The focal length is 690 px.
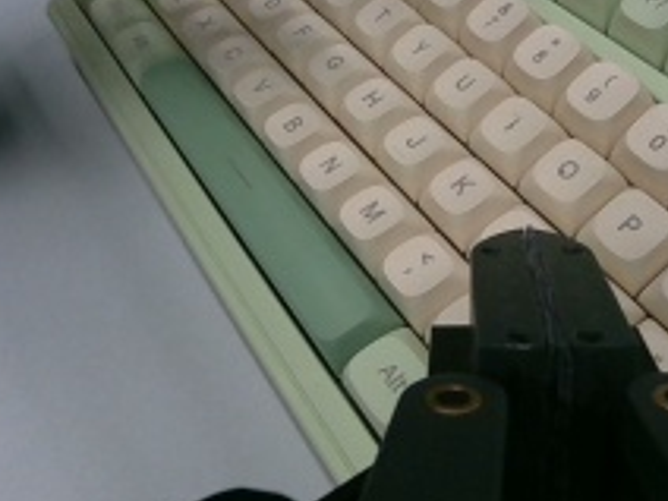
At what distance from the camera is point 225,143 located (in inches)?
7.33

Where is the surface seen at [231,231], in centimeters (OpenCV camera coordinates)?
(-2.4, -0.5, 17.5)

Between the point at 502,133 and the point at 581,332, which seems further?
the point at 502,133

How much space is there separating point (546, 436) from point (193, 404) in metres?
0.12

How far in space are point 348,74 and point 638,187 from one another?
8.2cm

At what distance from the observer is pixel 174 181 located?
0.19 meters

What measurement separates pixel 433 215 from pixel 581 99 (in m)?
0.04

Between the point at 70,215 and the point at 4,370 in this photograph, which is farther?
the point at 70,215

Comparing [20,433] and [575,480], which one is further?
[20,433]

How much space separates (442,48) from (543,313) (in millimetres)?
117

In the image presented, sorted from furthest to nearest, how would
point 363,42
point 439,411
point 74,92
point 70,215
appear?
1. point 74,92
2. point 70,215
3. point 363,42
4. point 439,411

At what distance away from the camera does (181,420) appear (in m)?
0.18

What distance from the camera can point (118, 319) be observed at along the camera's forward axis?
8.02 inches

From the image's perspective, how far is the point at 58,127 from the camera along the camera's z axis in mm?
260

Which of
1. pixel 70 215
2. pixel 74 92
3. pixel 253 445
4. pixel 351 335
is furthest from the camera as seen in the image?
pixel 74 92

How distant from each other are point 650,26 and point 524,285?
10.1cm

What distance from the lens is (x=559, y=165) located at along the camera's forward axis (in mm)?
142

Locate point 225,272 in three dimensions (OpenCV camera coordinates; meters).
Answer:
(-0.025, 0.005, 0.170)

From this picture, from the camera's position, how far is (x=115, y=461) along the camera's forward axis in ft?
0.59

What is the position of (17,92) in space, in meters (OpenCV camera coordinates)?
(-0.115, -0.059, 0.279)

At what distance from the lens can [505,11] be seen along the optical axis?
0.551 ft

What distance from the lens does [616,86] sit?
5.64 inches

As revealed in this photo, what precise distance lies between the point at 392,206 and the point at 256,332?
0.135 ft
